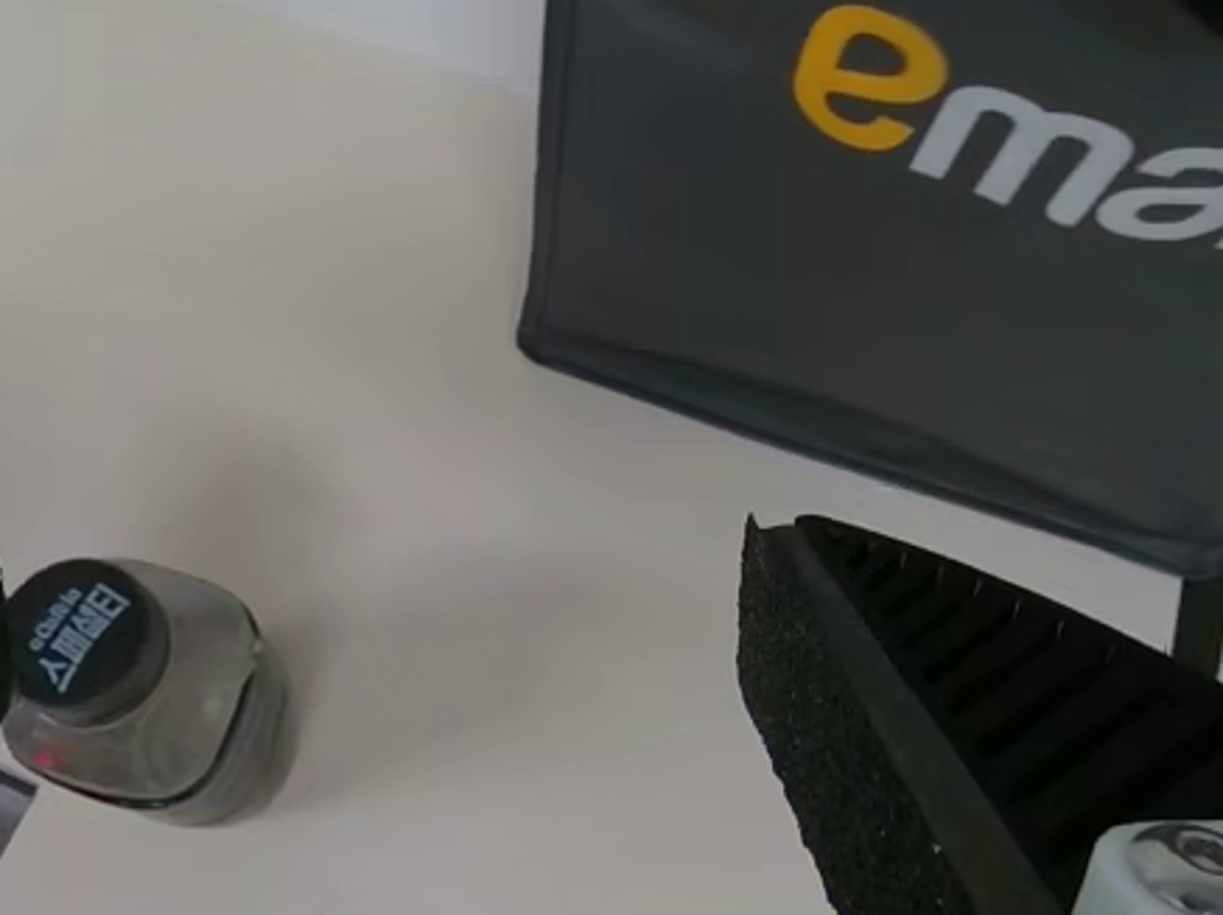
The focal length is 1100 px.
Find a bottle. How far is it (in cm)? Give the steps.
Location: (228, 723)
Opposite edges: (111, 805), (173, 569)
Span in pixels = √((173 − 111)² + (805 − 569)²) = 244 px
True span ≈ 6.6 cm
Distance = focal length × true span ÷ span in pixels = 1100 × 6.6 ÷ 244 = 29.8 cm
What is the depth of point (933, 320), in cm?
34.8
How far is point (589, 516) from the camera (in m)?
0.448
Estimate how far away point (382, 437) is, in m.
0.463
